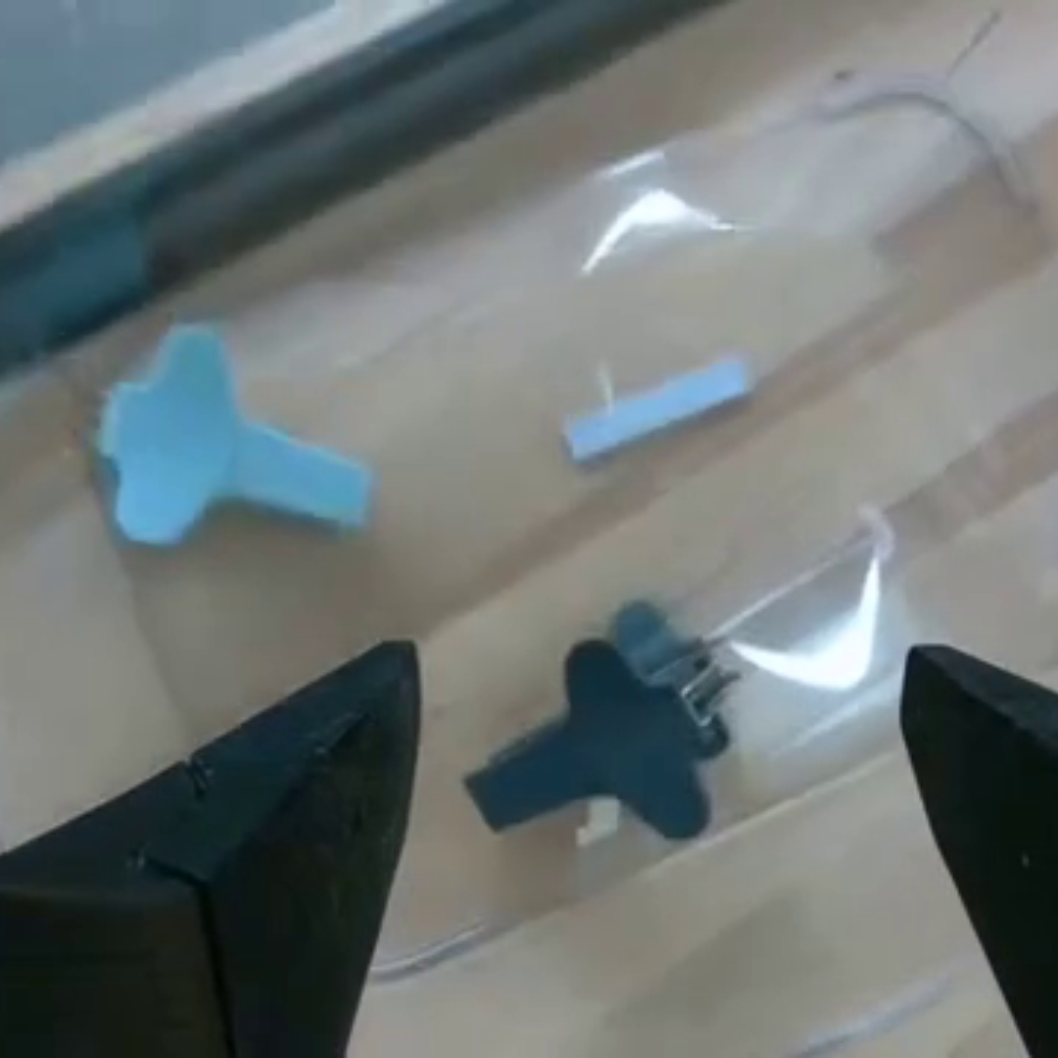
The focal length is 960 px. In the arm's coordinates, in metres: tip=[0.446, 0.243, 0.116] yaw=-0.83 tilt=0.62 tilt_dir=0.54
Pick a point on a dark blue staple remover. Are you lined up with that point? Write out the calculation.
Dark blue staple remover: at (615, 739)
Going straight down, the gripper lands at: (590, 734)
Offset right in the picture ~ 0.004 m
Offset up in the picture ~ -0.001 m
Picture right, in the arm's axes = (cos(yaw), sin(yaw)) = (cos(-0.83), sin(-0.83)) = (0.675, -0.738)
Picture up, in the arm's axes = (-sin(yaw), cos(yaw)) = (0.738, 0.675)
Move = offset right * picture right + offset up * picture up = 0.004 * (0.675, -0.738) + (-0.001) * (0.738, 0.675) = (0.002, -0.004) m
New position = tip + move = (0.446, 0.243) + (0.002, -0.004) = (0.448, 0.239) m
Distance to move = sqrt(0.002**2 + (-0.004)**2) = 0.004 m
Lined up (within 0.02 m)? 0.004 < 0.02, so yes
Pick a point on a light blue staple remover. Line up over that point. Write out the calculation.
Light blue staple remover: at (221, 465)
Going straight down, the gripper lands at: (590, 734)
Offset right in the picture ~ -0.067 m
Offset up in the picture ~ 0.047 m
Picture right, in the arm's axes = (cos(yaw), sin(yaw)) = (cos(-0.83), sin(-0.83)) = (0.675, -0.738)
Picture up, in the arm's axes = (-sin(yaw), cos(yaw)) = (0.738, 0.675)
Move = offset right * picture right + offset up * picture up = -0.067 * (0.675, -0.738) + 0.047 * (0.738, 0.675) = (-0.011, 0.081) m
New position = tip + move = (0.446, 0.243) + (-0.011, 0.081) = (0.435, 0.324) m
Distance to move = sqrt((-0.011)**2 + 0.081**2) = 0.082 m
Lined up before moving (within 0.02 m)? 0.082 >= 0.02, so no
